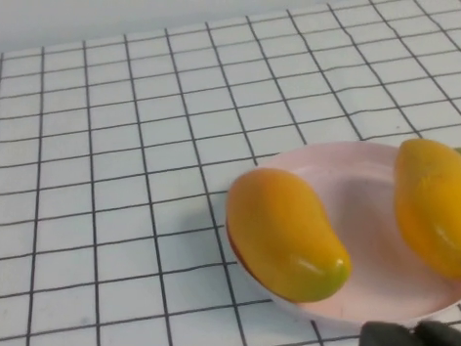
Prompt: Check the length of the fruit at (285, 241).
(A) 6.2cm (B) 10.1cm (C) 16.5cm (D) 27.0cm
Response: (B) 10.1cm

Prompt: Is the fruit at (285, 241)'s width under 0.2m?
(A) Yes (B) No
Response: (A) Yes

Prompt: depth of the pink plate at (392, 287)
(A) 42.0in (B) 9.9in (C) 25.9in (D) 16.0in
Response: (D) 16.0in

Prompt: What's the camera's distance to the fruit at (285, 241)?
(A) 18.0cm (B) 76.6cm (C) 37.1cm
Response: (C) 37.1cm

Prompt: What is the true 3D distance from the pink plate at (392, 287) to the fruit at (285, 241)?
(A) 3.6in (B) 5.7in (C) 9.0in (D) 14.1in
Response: (A) 3.6in

